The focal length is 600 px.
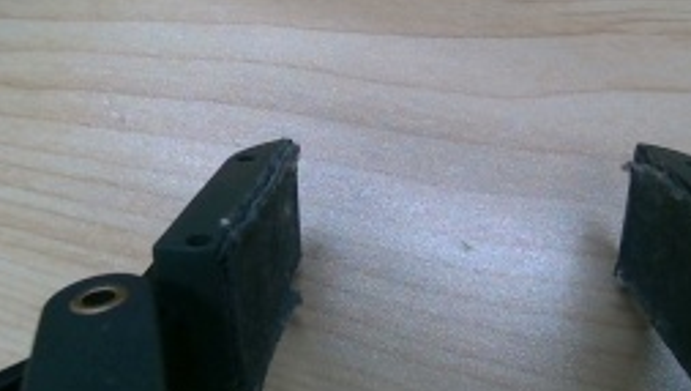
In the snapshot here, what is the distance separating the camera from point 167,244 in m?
0.07

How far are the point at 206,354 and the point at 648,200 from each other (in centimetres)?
6.3

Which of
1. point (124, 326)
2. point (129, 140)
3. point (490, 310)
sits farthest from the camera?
point (129, 140)

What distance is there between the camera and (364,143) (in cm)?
11.9

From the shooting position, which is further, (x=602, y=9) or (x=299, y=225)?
(x=602, y=9)

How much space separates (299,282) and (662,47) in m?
0.09

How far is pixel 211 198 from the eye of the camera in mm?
77

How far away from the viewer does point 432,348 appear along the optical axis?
0.329ft

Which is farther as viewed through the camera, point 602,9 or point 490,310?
point 602,9

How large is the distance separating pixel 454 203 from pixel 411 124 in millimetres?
20

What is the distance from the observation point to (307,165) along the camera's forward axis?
0.388 ft

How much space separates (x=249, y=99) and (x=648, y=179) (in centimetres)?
8.0

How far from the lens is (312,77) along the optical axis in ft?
0.42

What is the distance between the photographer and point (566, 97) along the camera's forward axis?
0.393ft

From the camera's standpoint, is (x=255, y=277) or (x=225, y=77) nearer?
(x=255, y=277)

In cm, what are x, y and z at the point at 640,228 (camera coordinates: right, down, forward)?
(4.4, 0.5, 8.4)

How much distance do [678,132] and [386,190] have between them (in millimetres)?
61

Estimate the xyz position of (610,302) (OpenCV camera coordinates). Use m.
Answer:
(0.046, 0.019, 0.100)

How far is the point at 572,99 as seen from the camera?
0.12 meters

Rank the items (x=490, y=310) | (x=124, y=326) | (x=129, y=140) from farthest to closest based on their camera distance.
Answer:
(x=129, y=140), (x=490, y=310), (x=124, y=326)

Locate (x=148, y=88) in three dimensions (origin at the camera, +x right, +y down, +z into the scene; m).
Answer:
(-0.041, -0.023, 0.130)

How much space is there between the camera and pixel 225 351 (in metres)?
0.07

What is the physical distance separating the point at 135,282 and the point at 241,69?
72mm
